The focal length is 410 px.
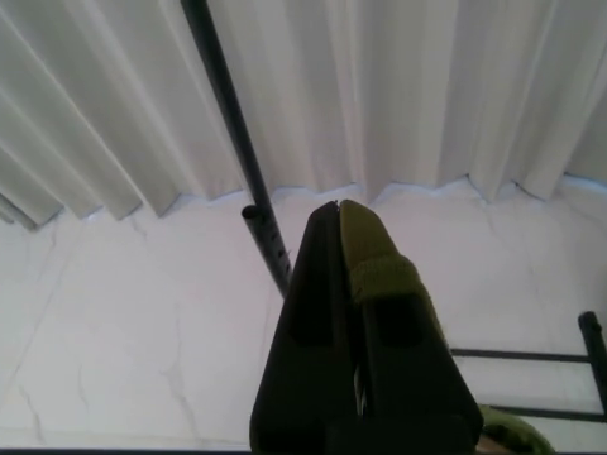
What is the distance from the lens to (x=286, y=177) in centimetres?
144.6

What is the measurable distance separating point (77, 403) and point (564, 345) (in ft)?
4.566

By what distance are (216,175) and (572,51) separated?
3.599ft

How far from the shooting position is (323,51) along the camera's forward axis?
3.395ft

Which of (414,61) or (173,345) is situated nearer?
(414,61)

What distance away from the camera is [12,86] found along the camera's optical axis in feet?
3.644

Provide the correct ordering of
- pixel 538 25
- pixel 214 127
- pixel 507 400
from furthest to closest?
pixel 214 127
pixel 507 400
pixel 538 25

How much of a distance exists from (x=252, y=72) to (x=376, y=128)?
386 mm

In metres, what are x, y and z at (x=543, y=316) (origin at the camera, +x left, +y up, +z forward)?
(-0.681, -0.253, 1.141)

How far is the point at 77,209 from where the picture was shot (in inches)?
62.05

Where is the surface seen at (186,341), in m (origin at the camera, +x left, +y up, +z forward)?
(0.359, -0.354, 1.261)

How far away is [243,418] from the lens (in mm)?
1085

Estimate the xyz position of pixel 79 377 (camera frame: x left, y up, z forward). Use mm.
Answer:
(687, -460, 1244)

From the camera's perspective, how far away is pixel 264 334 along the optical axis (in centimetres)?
121.8

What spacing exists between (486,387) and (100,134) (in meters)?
1.304

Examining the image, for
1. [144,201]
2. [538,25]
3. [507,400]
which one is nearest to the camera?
[538,25]

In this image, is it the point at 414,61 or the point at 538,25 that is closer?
the point at 538,25

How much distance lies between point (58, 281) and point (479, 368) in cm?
141.7

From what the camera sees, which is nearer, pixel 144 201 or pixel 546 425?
pixel 546 425

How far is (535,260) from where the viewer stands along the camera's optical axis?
1.238 metres

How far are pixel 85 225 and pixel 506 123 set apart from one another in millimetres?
1518

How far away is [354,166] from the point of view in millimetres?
1369

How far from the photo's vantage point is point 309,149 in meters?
1.287
